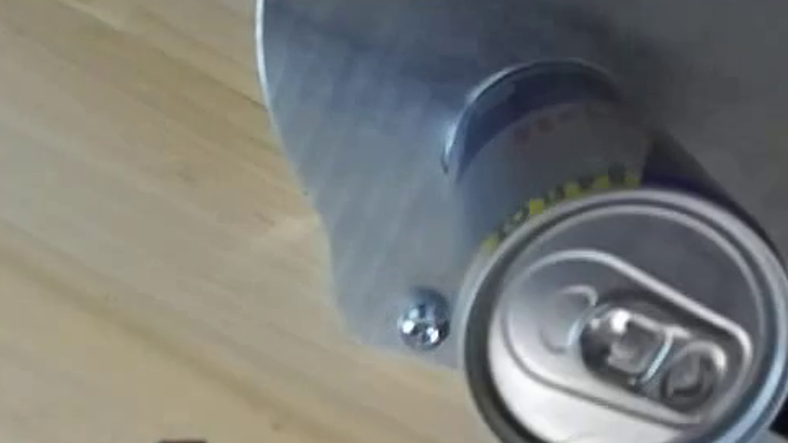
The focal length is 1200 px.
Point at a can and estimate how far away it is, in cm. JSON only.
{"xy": [631, 322], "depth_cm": 20.7}
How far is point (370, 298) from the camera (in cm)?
33.3
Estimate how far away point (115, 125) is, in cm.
34.1
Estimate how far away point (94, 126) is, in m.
0.342
